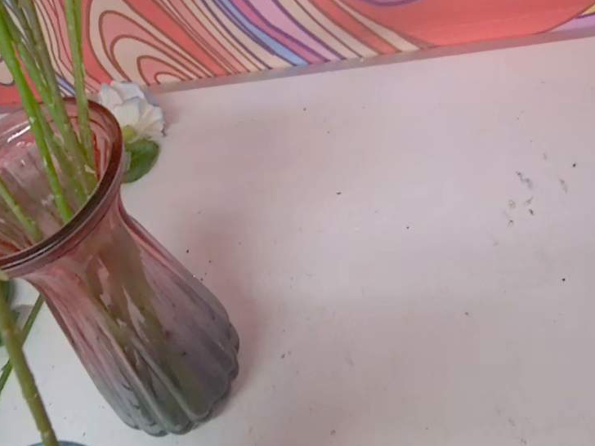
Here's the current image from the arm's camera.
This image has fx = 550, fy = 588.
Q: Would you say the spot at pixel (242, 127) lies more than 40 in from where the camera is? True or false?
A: false
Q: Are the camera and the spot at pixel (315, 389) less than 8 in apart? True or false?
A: false
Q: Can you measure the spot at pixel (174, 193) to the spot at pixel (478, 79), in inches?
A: 12.2 in
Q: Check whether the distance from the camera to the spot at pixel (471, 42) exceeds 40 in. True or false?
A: false
